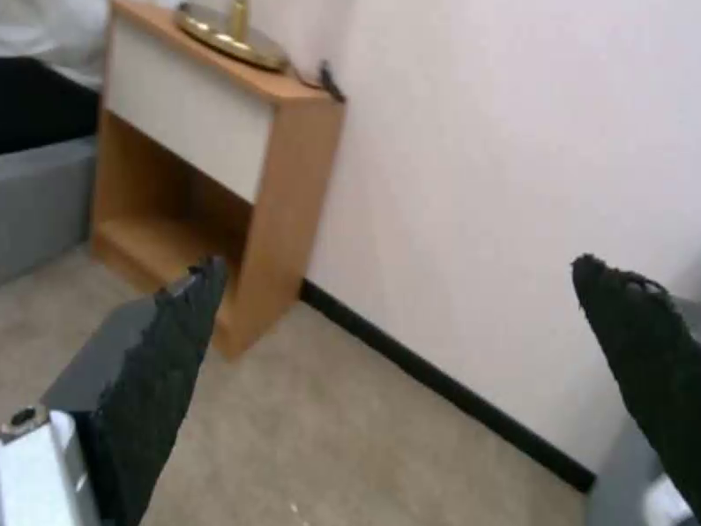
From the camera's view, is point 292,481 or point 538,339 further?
point 538,339

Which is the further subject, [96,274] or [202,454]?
[96,274]

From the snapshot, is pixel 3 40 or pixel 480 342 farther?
pixel 480 342

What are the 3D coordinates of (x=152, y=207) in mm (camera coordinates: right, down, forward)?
(-507, -106, 1130)

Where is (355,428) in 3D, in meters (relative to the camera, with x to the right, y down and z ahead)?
(0.012, 0.264, 0.913)

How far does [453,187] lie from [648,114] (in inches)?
15.80

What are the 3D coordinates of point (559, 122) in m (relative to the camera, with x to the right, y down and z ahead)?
(0.444, -0.224, 0.901)

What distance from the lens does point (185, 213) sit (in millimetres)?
1186

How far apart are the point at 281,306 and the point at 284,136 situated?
0.377 metres

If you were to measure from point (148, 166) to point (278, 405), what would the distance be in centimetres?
55.6

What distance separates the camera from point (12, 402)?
68.9 centimetres

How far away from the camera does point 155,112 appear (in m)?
0.864

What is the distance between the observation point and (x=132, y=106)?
0.881m

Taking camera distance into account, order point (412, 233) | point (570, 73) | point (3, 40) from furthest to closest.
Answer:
point (412, 233)
point (570, 73)
point (3, 40)

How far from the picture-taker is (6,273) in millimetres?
857

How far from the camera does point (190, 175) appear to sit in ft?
4.008

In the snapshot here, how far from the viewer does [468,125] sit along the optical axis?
97.2 centimetres

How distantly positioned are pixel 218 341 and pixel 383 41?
2.070 feet

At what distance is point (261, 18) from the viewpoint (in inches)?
44.02

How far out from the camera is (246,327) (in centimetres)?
94.2

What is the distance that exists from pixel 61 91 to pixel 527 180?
986mm

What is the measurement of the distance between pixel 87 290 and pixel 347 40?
2.346 ft

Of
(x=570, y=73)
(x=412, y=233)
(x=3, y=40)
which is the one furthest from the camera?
(x=412, y=233)
